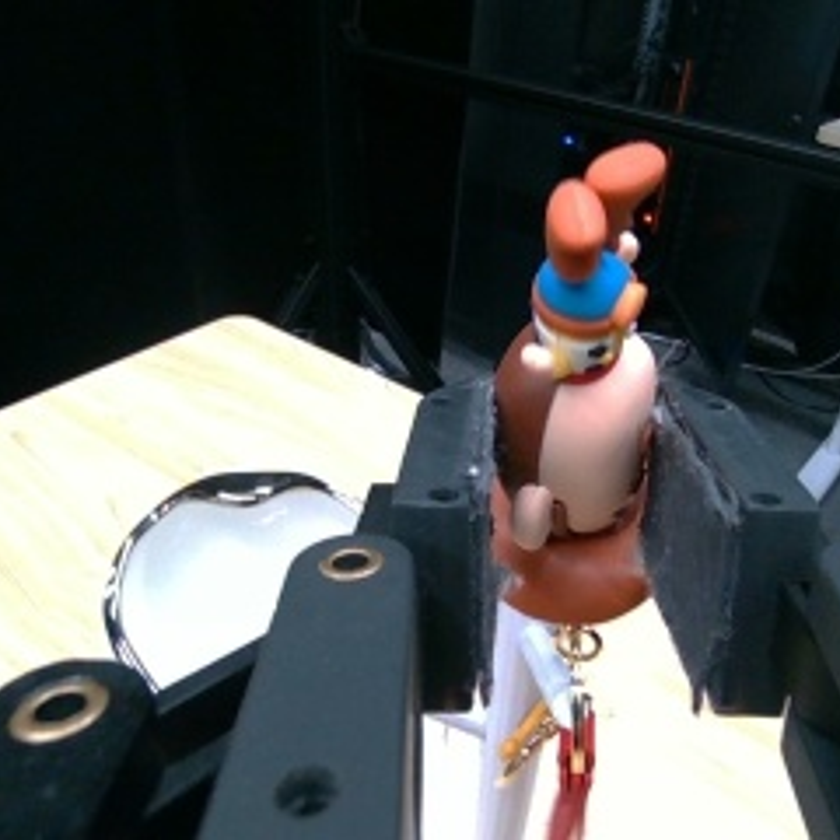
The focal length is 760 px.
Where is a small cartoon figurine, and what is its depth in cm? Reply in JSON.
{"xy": [575, 376], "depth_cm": 9.2}
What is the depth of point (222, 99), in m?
1.230
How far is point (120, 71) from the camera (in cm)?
106.3
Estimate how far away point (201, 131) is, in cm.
121.8
